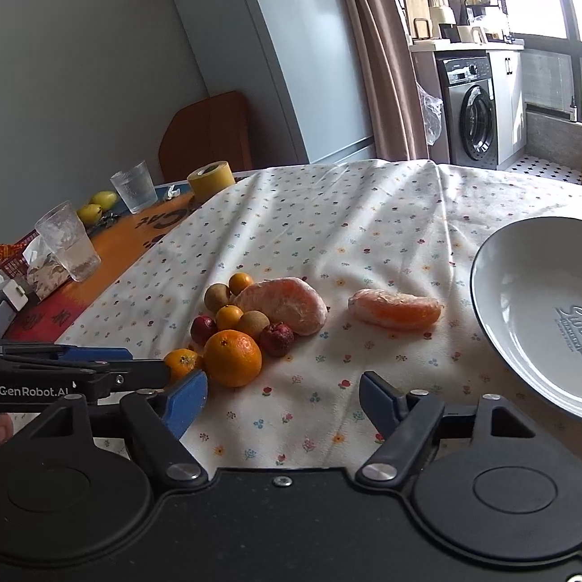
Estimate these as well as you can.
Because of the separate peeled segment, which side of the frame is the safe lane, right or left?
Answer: left
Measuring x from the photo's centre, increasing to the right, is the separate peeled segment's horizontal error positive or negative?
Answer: positive
